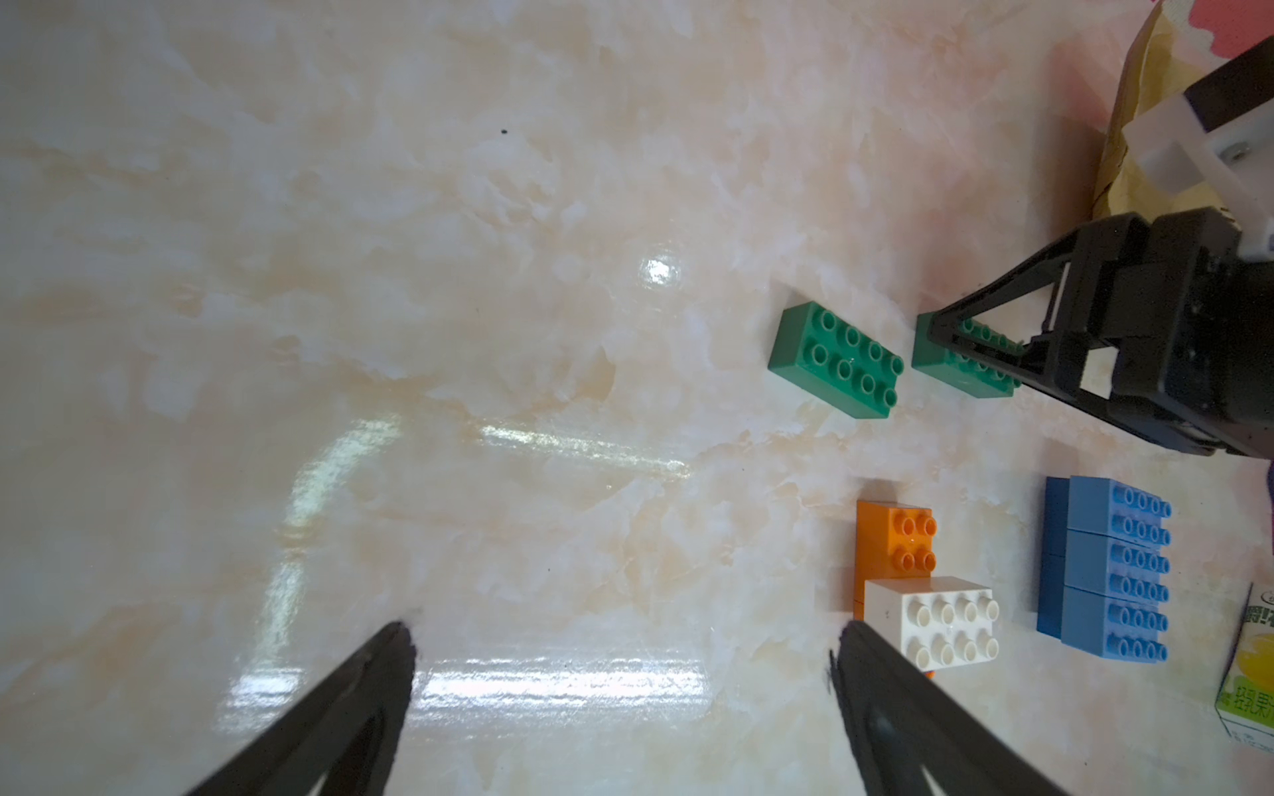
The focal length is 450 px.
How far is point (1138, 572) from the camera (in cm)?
26.7
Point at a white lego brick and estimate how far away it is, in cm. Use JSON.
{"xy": [935, 617], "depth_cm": 19.9}
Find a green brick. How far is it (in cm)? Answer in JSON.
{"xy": [825, 355], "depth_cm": 20.7}
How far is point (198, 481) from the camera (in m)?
0.135
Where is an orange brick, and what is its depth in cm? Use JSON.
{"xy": [896, 529], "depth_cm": 22.2}
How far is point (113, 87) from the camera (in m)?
0.133
